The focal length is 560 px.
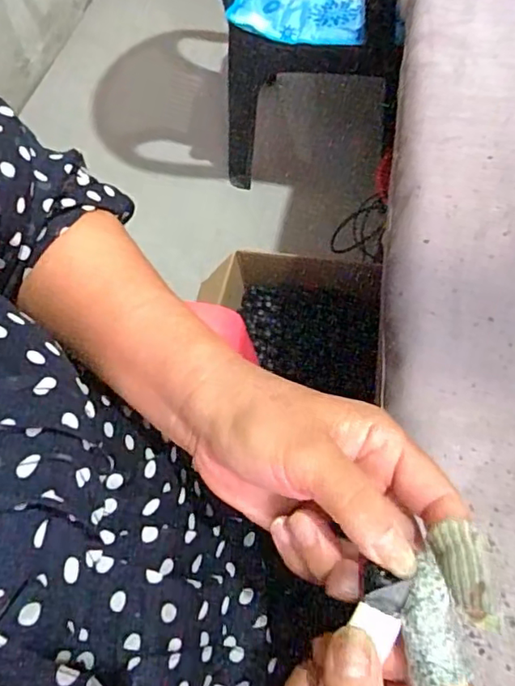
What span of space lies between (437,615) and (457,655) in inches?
0.58

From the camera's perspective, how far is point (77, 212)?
1.035 feet

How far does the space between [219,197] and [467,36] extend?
0.758m

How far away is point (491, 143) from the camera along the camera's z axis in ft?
1.393

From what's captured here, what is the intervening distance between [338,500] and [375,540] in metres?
0.020

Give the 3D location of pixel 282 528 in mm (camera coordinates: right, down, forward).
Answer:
(11, 81, 253)

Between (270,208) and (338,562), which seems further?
(270,208)

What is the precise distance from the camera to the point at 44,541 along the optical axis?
7.59 inches

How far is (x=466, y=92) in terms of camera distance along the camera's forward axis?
0.455 meters

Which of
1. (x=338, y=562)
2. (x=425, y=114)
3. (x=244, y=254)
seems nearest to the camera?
(x=338, y=562)

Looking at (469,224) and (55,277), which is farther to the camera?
(469,224)

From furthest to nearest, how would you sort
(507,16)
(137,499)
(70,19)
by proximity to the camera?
(70,19)
(507,16)
(137,499)

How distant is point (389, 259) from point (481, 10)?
0.303m

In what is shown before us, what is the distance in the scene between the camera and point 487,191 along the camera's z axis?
40.3 centimetres

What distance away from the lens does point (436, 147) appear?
0.426 m

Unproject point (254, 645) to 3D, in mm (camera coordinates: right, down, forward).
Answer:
(-2, 161, 312)

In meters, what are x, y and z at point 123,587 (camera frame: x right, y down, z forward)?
(-0.059, 0.107, 0.255)

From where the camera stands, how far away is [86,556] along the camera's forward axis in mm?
221

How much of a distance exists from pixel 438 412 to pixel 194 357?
0.495ft

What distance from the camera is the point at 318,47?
875 millimetres

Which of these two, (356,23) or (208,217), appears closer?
(356,23)

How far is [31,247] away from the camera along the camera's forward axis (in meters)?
0.301
